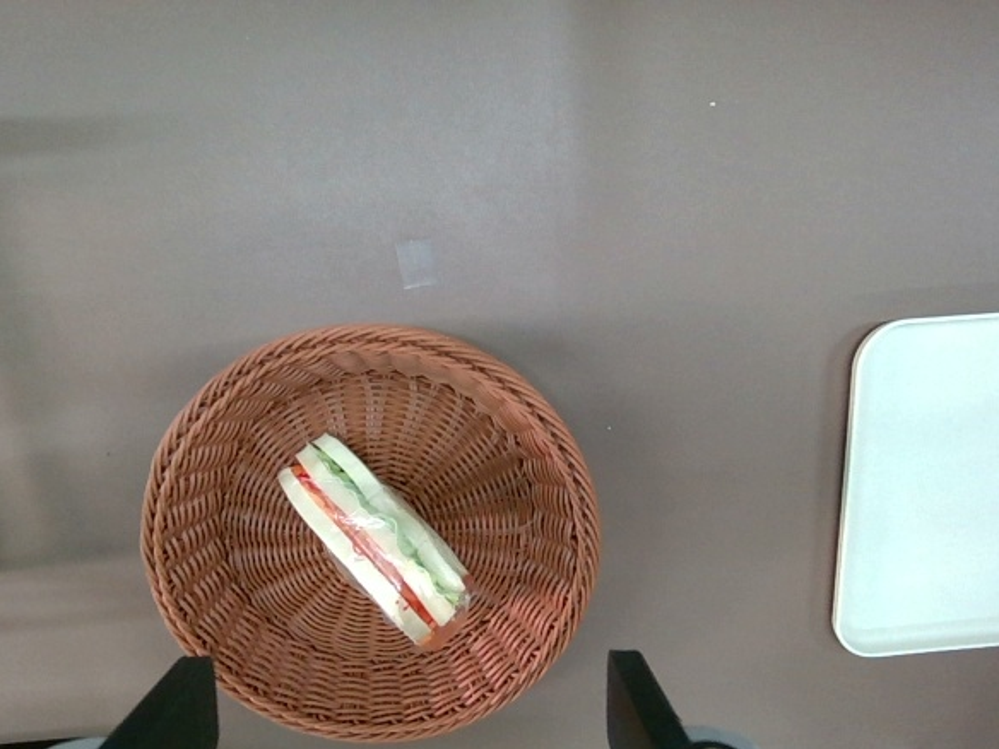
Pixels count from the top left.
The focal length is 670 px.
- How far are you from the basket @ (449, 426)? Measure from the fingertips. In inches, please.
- ~12 inches
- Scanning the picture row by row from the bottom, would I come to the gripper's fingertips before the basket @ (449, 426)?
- yes
